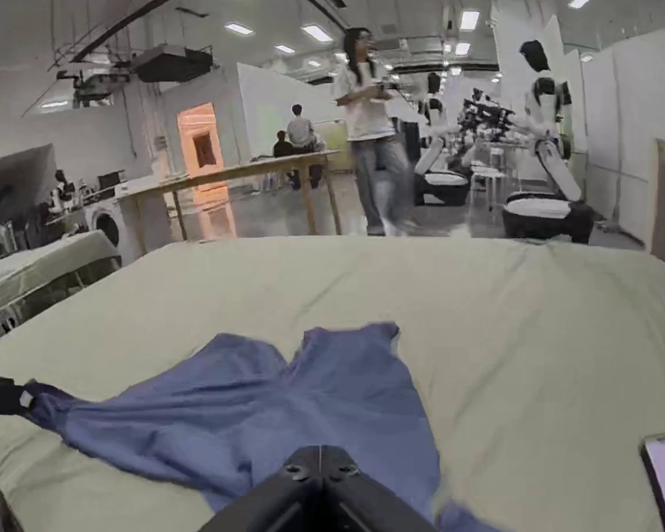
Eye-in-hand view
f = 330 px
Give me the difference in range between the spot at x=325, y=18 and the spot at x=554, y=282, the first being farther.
5.84 m
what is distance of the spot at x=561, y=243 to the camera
0.91 m
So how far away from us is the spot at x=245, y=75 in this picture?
6.50 m
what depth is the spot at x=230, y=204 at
6.45 m
